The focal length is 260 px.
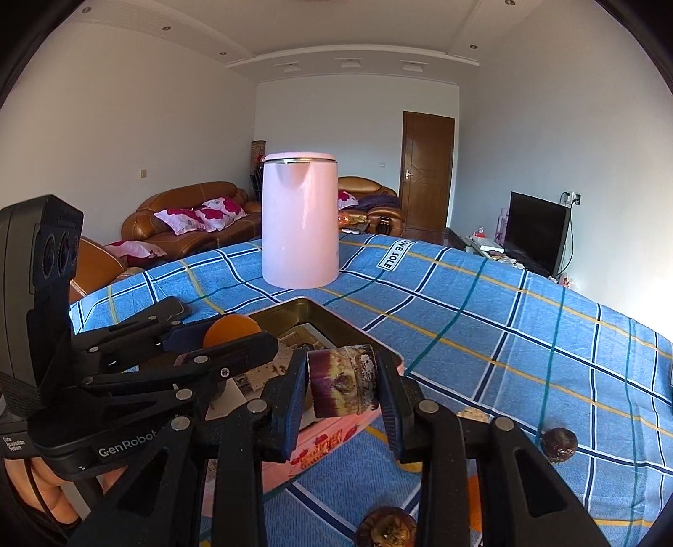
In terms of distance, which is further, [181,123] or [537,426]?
[181,123]

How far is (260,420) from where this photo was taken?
2.84 inches

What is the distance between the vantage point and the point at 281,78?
3366 millimetres

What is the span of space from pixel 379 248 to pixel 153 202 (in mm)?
2562

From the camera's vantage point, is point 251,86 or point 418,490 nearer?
point 418,490

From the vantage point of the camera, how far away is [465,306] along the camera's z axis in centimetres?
35.7

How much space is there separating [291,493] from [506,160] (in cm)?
293.5

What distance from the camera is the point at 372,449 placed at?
17.2 centimetres

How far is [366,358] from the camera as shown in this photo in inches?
4.32

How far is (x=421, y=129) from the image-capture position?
3.56m

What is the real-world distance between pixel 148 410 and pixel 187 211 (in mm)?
2624

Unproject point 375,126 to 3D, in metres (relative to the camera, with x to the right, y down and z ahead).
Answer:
(0.597, -2.688, 3.616)

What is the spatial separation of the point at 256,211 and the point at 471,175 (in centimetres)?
300.0

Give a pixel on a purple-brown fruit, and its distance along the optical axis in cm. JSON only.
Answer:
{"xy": [340, 385], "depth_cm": 10.3}

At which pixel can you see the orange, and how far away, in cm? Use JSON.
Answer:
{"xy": [231, 330], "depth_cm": 14.4}

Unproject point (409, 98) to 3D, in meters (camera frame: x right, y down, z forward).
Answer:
(1.172, -3.192, 3.322)

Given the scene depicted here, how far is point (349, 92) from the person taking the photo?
11.156 ft

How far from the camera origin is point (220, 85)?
2670mm
